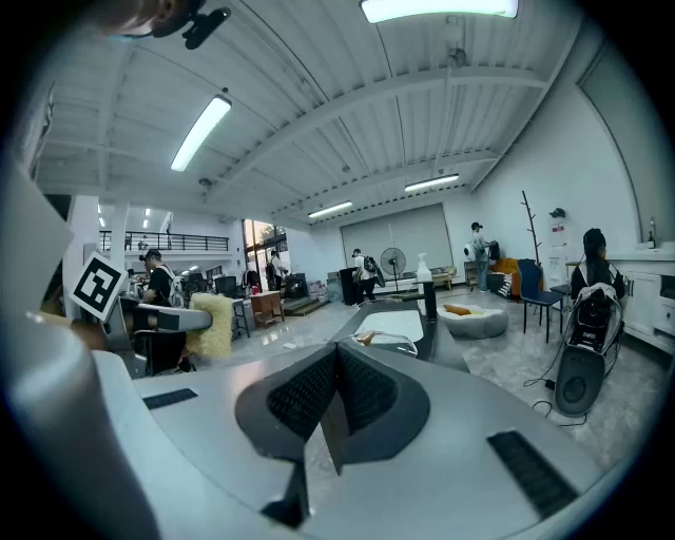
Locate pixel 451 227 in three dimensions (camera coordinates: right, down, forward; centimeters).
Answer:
(336.5, -115.3, 402.1)

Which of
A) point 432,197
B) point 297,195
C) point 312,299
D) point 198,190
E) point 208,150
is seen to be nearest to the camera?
point 208,150

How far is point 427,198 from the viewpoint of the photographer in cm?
425.1

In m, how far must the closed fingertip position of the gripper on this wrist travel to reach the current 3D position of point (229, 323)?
0.192

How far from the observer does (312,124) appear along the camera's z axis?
1487mm

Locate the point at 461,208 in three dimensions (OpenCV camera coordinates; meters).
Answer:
(3.656, -1.717, 3.842)

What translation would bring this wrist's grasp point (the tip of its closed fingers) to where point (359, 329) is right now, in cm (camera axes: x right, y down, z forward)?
(11.6, 26.2, 65.3)

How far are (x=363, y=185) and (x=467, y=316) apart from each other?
3.112 meters

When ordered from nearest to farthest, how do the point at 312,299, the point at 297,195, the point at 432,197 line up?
the point at 297,195 < the point at 432,197 < the point at 312,299

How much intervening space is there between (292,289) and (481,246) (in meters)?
5.507

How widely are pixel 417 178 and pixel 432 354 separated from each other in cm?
421.4

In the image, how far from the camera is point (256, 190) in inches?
115.01

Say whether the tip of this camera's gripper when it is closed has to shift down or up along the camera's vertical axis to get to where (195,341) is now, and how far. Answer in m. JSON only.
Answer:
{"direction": "down", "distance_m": 0.059}

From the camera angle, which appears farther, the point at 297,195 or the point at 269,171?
the point at 297,195

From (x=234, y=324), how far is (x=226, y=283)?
3.149ft

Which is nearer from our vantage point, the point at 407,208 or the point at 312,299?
the point at 407,208

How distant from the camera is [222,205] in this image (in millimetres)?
3006

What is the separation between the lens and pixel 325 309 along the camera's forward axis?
14.255ft

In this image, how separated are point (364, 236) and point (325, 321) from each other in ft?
9.841

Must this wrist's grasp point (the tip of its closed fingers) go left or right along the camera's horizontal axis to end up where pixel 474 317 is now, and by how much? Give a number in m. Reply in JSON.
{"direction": "right", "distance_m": 1.583}

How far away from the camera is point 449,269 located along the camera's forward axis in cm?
415.9

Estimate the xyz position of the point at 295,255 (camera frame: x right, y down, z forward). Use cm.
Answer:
(-152.1, -39.6, 572.8)

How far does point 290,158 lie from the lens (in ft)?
7.418

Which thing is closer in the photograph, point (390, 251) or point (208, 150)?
point (208, 150)

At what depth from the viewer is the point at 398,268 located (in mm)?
4371

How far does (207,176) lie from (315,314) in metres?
3.779

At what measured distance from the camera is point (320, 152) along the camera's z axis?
223.8 cm
